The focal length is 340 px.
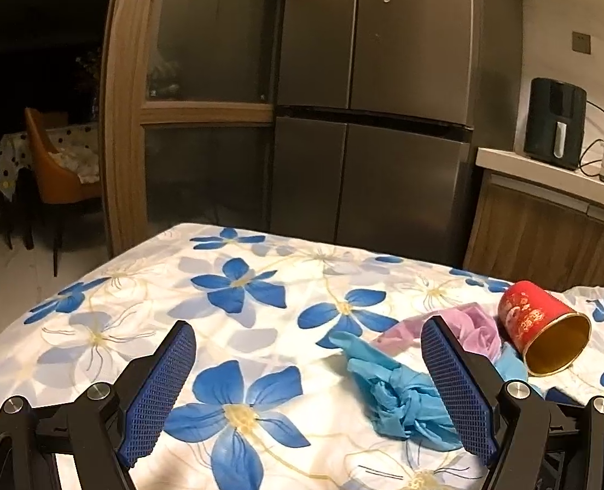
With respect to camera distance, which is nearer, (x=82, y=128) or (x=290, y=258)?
(x=290, y=258)

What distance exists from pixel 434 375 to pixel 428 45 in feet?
2.75

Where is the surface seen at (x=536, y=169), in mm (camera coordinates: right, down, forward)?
(588, -188, 671)

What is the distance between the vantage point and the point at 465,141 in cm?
71.5

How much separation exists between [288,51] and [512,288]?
107.2 cm

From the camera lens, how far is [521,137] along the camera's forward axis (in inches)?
42.39

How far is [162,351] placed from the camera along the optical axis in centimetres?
9.2

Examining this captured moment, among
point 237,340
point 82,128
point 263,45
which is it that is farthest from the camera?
point 82,128

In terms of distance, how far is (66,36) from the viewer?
5.318 feet

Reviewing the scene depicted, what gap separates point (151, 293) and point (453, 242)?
30.37 inches

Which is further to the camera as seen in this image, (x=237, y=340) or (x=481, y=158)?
(x=481, y=158)

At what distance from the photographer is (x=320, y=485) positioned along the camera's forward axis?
0.465 ft

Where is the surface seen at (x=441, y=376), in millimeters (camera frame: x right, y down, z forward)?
(45, 43, 95)

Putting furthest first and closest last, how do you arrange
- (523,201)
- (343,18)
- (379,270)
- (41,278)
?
(41,278)
(343,18)
(523,201)
(379,270)

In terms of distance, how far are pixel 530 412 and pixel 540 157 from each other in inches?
44.84

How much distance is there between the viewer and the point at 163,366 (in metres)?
0.09

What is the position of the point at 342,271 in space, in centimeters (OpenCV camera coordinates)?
(4.7, 3.1, 38.8)

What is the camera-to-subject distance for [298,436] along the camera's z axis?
17.3 centimetres

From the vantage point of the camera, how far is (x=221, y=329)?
0.853 ft

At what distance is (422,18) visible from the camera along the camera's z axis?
663 millimetres

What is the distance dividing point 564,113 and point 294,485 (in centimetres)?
122.4

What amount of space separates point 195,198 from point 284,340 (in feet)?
3.25

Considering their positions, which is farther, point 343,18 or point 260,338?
point 343,18
